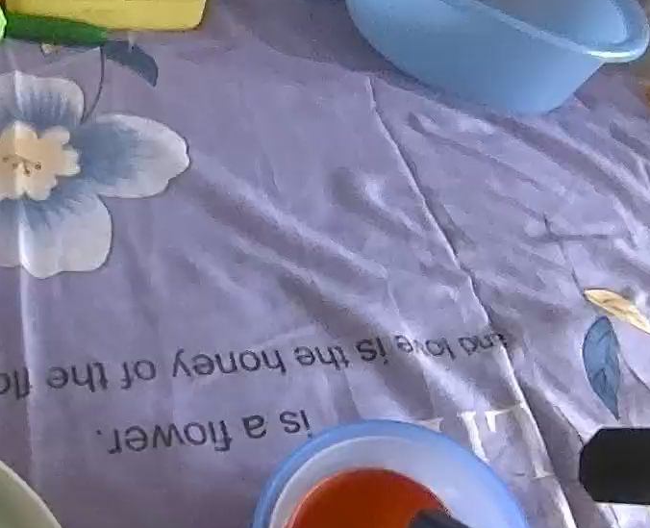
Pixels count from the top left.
Give me the range from the camera to the spot at [619, 162]. (in metres) Answer: ~0.543 m
Depth check: which is nearer the camera, the blue bowl near [487, 482] or the spot at [42, 0]? Answer: the blue bowl near [487, 482]
For this image, determine the depth of the spot at [259, 311]. (in metres) Answer: ~0.331 m
